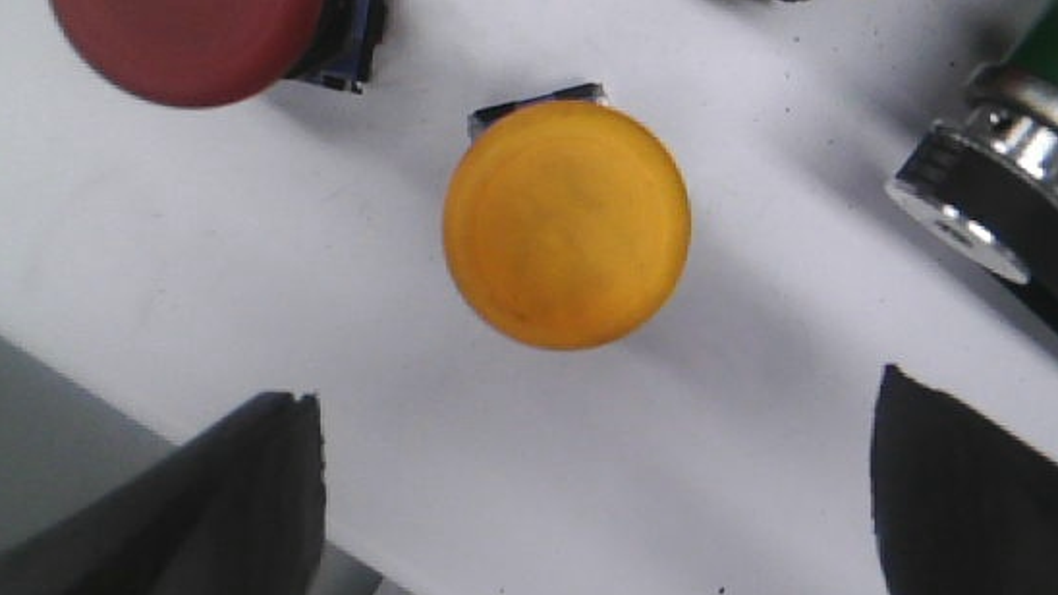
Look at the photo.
> The yellow button at (566, 207): how wide (cm)? A rough figure will do. Answer in JSON.
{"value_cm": 4}
> How far does the yellow button at (566, 207) lie from the point of view of this shot (cm)? A rough figure will do. Answer in JSON.
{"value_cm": 14}
